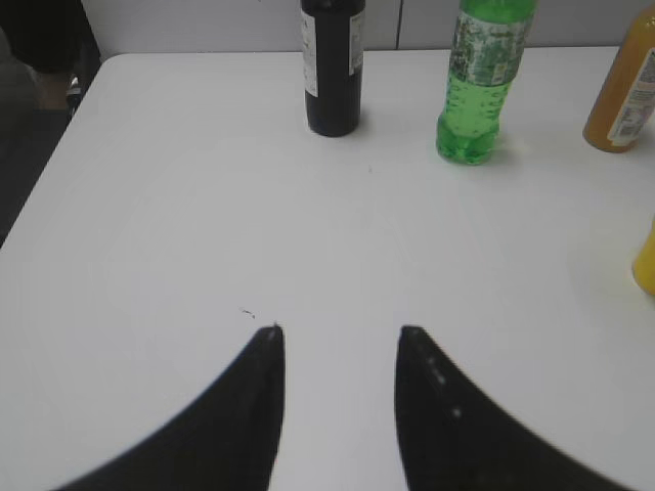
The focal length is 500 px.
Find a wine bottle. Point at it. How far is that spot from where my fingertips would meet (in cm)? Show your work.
Where the fingertips would meet: at (340, 366), depth ≈ 12.0 cm
Wine bottle: at (333, 23), depth ≈ 44.7 cm
Ahead = object depth − fingertip depth = 44.7 − 12.0 = 32.7 cm
Right of the fingertips ≈ 0.0 cm
Down from the fingertips ≈ -21.7 cm
Distance = √(ahead² + right² + down²) = √(32.7² + 0.0² + (-21.7)²) = 39.2 cm
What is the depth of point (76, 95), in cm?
64.4
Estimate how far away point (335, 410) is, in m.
0.328
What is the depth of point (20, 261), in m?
0.404
